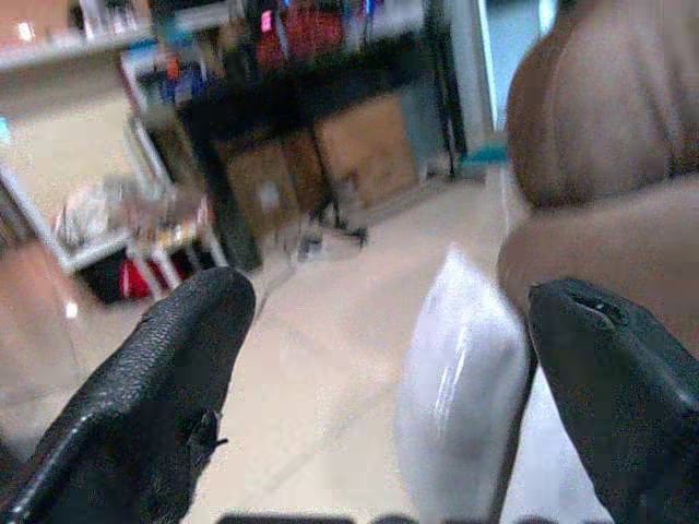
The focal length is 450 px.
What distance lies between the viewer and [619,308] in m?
0.077

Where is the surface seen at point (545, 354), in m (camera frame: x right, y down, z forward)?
(0.041, 0.020, 0.095)

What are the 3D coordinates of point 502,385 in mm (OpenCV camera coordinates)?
(174, 145, 521)

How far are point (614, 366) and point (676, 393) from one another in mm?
11

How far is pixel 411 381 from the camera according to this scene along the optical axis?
0.655 metres

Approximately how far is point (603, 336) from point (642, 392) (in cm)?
1.1

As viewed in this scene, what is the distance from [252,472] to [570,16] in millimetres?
1013

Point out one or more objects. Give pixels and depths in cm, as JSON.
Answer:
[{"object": "white pillow", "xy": [459, 382], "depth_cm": 54.3}]

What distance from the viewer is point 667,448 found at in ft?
0.204

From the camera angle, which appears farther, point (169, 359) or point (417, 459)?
point (417, 459)

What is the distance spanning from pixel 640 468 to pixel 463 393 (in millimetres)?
499

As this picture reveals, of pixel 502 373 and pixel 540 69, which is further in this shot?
pixel 540 69

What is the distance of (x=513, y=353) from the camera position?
515 mm

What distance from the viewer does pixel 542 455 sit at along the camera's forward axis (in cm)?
43.8

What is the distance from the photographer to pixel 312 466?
0.886m

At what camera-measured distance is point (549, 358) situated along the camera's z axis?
9.3 cm

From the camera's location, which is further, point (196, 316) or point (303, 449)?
point (303, 449)

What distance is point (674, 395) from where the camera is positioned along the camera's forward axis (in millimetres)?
61
